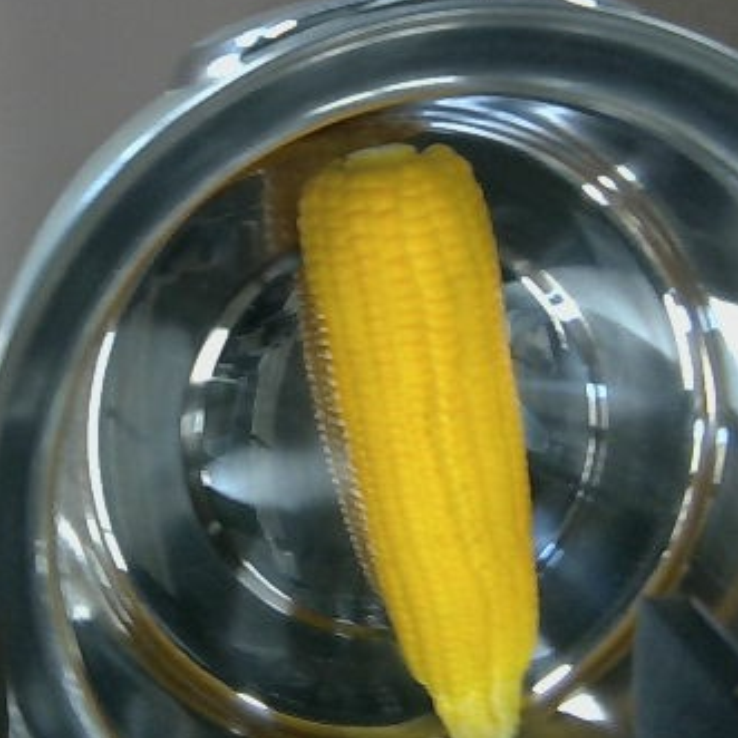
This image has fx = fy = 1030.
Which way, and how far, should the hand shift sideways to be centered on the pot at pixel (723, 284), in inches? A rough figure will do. 5 to the right
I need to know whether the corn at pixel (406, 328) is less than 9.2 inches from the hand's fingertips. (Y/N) Y
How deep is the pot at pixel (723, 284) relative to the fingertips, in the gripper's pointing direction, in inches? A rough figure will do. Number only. 5
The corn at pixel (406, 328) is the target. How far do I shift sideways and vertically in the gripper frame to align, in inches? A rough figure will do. 1 to the right, then 1 up
